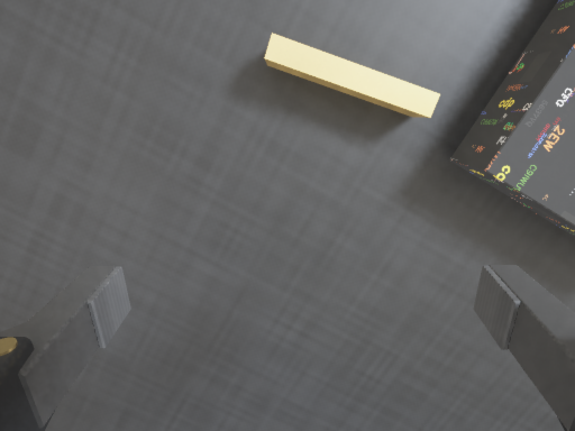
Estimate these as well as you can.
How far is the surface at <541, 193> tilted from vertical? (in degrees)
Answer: 90°
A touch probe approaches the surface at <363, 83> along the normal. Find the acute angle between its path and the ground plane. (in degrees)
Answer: 90°
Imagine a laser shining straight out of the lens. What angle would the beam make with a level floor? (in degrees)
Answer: 75°
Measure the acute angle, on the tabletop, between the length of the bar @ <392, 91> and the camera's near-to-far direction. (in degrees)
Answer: 72°
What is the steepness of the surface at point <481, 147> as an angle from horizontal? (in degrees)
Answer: 90°
